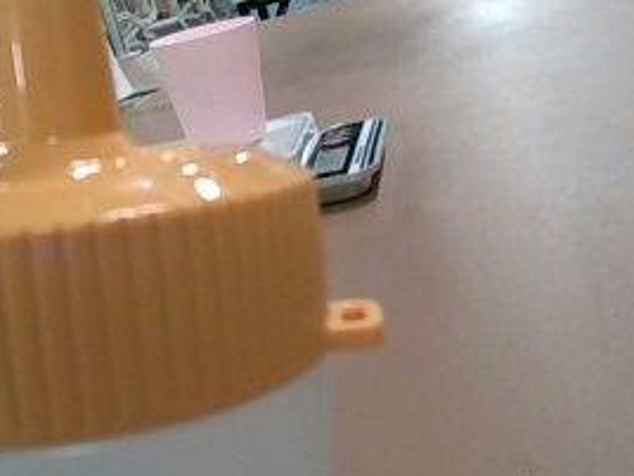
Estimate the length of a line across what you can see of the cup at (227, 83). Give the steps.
True size ≈ 6.6 cm
Edge pixels: (168, 94), (261, 77)
Size in pixels = √((261 − 168)² + (94 − 77)²) = 95 px
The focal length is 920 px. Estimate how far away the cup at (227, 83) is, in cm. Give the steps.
Distance = focal length × true size ÷ size in pixels = 920 × 6.6 ÷ 95 = 63.9 cm
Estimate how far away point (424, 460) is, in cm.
30.9
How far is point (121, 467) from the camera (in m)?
0.08
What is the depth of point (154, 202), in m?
0.08
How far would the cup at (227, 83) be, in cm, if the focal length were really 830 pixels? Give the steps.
Distance = focal length × true size ÷ size in pixels = 830 × 6.6 ÷ 95 = 57.7 cm
